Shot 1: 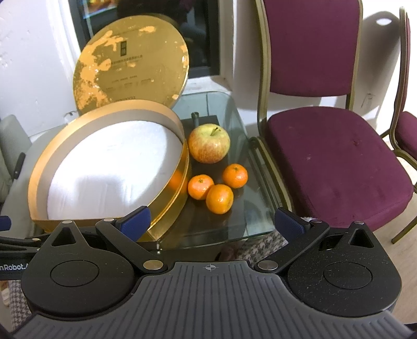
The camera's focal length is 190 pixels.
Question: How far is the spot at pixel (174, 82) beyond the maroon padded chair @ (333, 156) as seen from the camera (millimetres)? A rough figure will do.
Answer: 77 mm.

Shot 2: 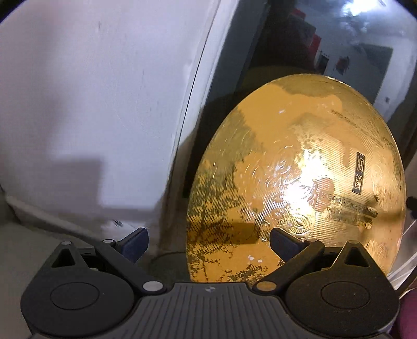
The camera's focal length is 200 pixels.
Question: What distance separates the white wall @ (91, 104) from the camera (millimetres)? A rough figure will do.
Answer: 139 mm.

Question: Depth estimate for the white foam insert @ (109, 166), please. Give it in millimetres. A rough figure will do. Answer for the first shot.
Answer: 380 mm.

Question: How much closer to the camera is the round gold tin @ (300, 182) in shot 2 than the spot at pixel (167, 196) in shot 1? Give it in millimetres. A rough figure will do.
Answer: 97 mm.

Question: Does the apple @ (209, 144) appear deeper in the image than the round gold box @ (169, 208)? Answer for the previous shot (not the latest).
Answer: Yes.

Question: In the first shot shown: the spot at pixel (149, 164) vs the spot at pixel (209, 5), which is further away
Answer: The spot at pixel (209, 5).

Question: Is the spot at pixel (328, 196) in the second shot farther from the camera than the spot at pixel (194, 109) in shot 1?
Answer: No.

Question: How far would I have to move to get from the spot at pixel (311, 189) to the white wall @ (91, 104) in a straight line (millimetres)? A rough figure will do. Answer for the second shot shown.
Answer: 224 mm.

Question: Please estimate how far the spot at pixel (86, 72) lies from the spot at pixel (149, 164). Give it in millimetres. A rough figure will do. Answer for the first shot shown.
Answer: 378 mm.

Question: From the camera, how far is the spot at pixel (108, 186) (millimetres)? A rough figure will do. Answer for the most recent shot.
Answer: 197 mm.

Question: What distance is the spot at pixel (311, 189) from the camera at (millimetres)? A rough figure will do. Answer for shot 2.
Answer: 175 mm.

